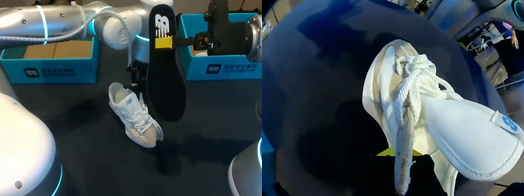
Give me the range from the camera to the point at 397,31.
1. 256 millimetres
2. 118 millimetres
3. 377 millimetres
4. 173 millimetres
1
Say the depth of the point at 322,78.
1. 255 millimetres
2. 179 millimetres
2
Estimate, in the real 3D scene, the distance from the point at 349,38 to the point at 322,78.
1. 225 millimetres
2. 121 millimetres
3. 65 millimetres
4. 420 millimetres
2
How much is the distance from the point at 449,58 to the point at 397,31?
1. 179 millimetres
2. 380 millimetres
1
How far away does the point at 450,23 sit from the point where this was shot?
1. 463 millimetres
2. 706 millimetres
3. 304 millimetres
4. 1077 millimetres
1
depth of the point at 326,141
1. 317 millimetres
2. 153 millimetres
2
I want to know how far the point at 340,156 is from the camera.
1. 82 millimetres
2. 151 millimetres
2
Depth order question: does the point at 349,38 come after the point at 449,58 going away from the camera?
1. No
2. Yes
1
